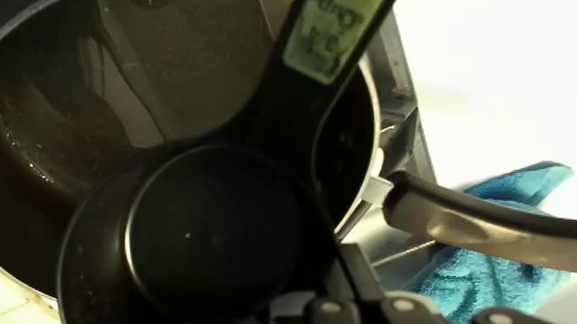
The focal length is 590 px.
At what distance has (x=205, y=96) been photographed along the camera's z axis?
358 millimetres

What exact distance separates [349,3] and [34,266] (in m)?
0.21

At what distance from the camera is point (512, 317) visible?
0.406 feet

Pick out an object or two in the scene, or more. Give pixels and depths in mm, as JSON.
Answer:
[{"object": "long pot handle", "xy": [519, 230], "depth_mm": 299}]

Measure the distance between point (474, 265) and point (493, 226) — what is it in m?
0.15

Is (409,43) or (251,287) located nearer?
(251,287)

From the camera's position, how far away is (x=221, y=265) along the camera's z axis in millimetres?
174

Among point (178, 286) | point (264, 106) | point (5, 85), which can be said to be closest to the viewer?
point (264, 106)

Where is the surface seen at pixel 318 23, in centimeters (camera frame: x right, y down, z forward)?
(0.6, -3.2, 14.2)

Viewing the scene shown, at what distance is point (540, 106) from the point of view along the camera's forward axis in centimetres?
43.4

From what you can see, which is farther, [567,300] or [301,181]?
[567,300]

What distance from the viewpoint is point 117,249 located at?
0.564ft

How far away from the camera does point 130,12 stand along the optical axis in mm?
315

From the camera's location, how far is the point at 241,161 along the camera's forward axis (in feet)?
0.55

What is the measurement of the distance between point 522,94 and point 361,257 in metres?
0.31

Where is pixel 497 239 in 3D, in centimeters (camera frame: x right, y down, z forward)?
(10.1, 3.8, 30.0)

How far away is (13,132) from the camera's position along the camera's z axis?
30.4 cm

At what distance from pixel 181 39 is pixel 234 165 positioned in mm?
185
